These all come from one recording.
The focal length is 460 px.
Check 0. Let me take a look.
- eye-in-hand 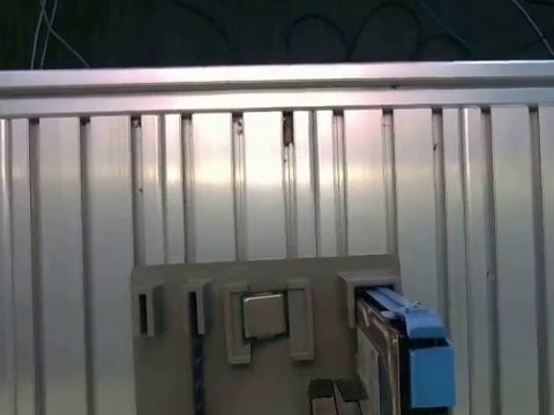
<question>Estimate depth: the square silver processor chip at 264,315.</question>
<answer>34.0 cm</answer>
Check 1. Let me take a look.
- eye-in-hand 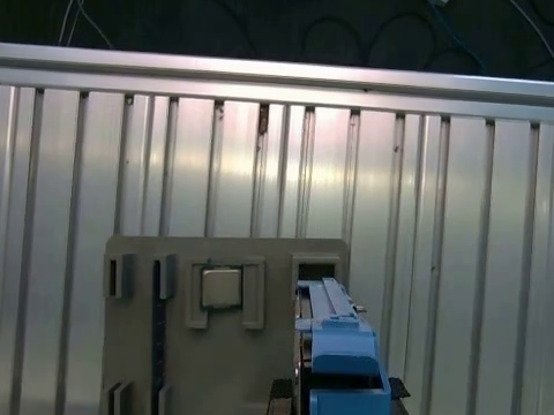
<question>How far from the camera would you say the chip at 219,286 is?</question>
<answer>38.2 cm</answer>
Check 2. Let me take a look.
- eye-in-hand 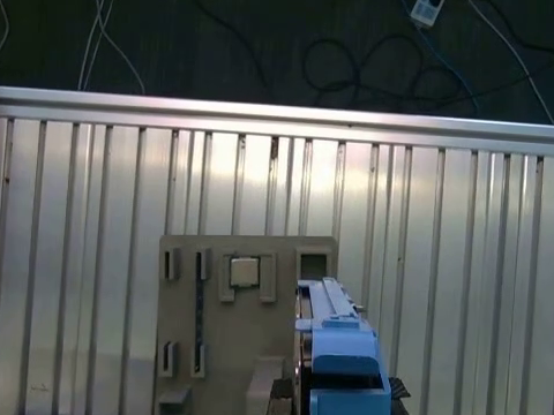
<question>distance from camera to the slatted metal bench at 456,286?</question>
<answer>53.0 cm</answer>
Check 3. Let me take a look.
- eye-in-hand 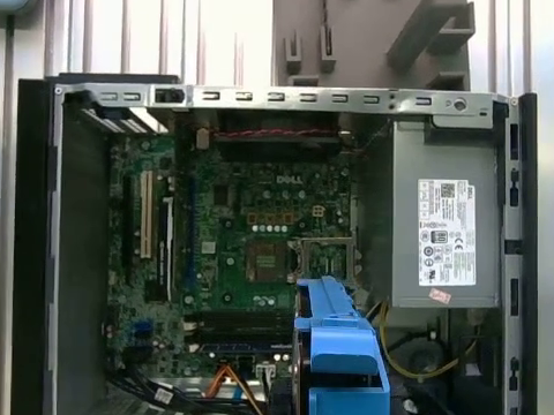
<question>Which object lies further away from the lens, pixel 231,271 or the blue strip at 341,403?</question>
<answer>pixel 231,271</answer>
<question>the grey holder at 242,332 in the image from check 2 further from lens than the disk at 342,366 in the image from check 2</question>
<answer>yes</answer>
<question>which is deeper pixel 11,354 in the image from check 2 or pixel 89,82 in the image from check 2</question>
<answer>pixel 89,82 in the image from check 2</answer>
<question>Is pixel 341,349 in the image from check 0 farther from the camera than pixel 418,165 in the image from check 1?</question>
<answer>no</answer>
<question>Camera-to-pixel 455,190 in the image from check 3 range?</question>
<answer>32.8 cm</answer>
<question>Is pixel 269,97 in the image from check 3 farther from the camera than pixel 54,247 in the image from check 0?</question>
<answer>no</answer>
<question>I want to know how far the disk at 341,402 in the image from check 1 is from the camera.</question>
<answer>11.5 cm</answer>
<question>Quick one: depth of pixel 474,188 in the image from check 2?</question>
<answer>53.6 cm</answer>
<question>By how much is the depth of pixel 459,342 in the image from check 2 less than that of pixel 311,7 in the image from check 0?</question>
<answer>70.8 cm</answer>
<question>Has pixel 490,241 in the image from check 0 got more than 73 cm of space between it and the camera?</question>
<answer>no</answer>
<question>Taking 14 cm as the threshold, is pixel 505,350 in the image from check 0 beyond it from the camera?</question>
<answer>yes</answer>
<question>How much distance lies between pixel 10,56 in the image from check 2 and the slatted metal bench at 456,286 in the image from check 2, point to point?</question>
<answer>151.5 cm</answer>
